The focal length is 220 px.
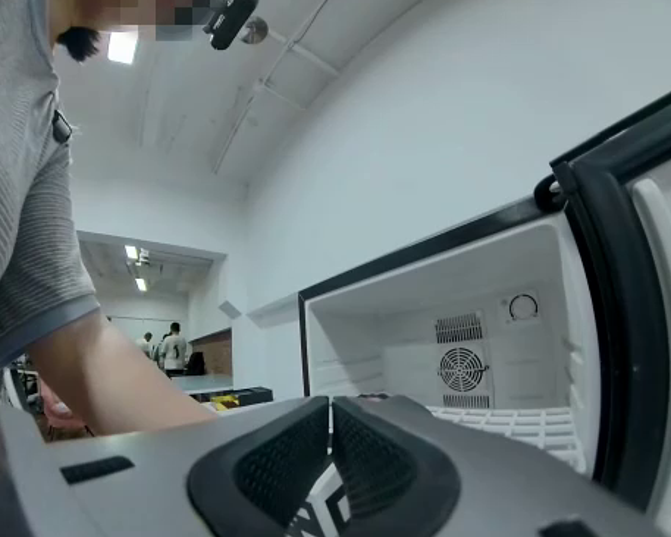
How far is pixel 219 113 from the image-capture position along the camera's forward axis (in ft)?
6.174

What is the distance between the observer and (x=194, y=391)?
180.4cm

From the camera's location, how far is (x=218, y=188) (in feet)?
7.946

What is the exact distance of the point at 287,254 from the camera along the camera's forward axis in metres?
1.617

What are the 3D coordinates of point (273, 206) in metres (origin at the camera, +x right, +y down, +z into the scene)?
(-0.550, -0.567, 1.936)

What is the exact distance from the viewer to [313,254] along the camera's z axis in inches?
53.95

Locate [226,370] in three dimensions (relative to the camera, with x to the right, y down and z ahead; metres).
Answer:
(-1.533, 1.416, 2.718)

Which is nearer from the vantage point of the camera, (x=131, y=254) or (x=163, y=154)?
(x=163, y=154)

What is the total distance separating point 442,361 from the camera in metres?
0.378

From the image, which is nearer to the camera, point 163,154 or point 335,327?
point 335,327

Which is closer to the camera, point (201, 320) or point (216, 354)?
point (216, 354)

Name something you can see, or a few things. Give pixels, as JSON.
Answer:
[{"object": "shelf", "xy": [523, 426]}]

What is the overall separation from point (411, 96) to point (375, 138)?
29.1 cm

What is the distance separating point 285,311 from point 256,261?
63.8 cm

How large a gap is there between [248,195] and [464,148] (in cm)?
239.1

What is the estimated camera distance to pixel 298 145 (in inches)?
69.55

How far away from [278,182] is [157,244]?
1.327 m

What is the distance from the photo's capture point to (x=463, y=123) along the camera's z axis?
0.753 meters
